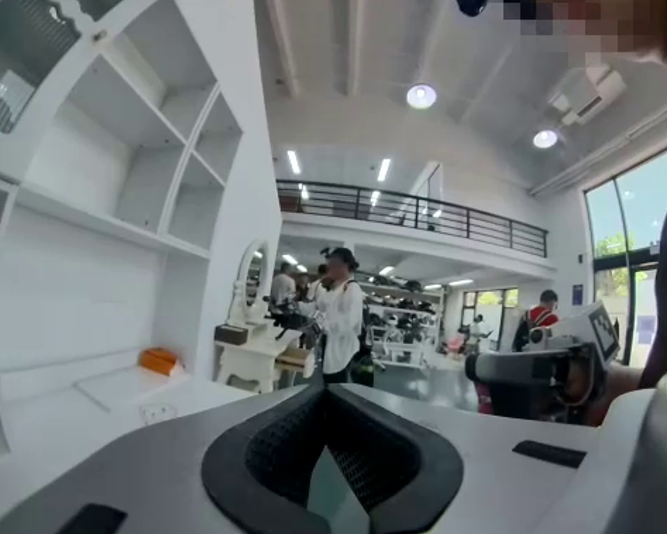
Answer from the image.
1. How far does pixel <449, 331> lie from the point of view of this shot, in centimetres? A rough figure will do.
534 cm
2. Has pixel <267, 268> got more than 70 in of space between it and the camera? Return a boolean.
true
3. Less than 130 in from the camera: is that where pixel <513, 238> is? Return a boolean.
false
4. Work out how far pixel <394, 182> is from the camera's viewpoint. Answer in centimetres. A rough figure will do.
505 cm
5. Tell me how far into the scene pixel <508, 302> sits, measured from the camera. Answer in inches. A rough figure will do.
210 in
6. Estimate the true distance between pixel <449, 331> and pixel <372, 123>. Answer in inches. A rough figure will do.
221 in
